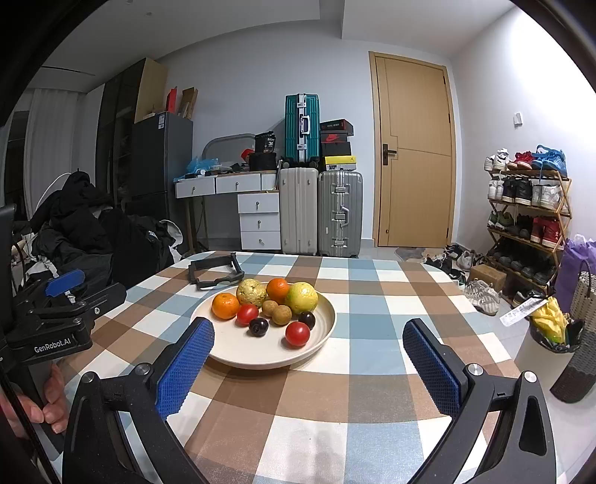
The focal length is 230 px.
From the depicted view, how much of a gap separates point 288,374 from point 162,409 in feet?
0.631

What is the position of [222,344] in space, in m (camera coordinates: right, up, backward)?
(-0.111, -0.112, -0.264)

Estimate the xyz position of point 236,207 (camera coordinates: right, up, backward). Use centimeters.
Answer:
(-76.8, 52.8, -230.4)

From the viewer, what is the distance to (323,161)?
181.8cm

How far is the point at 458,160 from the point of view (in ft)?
6.609

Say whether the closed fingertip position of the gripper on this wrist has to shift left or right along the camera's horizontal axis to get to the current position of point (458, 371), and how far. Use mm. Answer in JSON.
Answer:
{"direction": "right", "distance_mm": 53}

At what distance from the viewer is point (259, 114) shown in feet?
6.637

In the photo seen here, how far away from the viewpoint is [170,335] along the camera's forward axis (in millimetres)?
273

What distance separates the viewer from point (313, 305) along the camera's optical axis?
1.053ft

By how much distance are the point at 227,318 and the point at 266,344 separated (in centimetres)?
8.2

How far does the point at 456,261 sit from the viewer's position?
73.64 inches

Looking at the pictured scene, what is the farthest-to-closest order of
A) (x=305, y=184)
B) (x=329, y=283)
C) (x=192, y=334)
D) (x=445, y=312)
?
(x=305, y=184)
(x=329, y=283)
(x=445, y=312)
(x=192, y=334)

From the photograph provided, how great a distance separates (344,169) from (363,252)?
0.832 metres

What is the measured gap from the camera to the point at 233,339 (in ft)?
0.905

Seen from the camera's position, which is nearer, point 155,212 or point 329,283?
point 329,283

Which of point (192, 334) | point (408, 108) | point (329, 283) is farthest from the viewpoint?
point (408, 108)

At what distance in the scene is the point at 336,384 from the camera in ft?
0.692

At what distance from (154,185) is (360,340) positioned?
2.297 metres

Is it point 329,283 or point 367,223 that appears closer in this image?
point 329,283

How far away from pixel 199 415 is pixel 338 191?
68.31 inches

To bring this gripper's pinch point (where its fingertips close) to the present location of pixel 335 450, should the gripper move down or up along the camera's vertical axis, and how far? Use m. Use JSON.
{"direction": "down", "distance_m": 0.120}

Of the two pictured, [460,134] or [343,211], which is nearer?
[343,211]

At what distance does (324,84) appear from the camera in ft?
6.185

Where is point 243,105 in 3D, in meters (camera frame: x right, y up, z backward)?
(-0.708, 1.629, -1.995)

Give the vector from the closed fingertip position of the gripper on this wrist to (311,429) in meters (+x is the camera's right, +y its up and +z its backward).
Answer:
(0.001, -0.113, -0.029)

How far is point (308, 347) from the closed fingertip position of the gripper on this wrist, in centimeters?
15.5

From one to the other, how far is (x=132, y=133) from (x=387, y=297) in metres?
2.686
